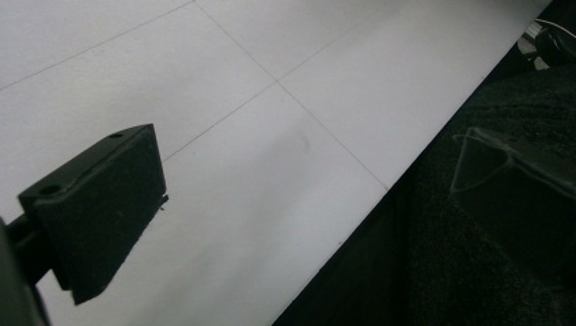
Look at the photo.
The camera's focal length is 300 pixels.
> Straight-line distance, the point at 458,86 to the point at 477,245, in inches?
roughly 5.2 inches
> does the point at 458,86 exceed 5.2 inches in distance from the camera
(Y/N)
Y
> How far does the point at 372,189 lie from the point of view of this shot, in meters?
0.193 meters or so.
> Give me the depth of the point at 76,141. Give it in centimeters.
Looks like 16.6 centimeters.
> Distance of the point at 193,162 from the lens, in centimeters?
I'd say 17.5 centimeters.
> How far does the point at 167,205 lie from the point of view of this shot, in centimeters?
16.2 centimeters or so.
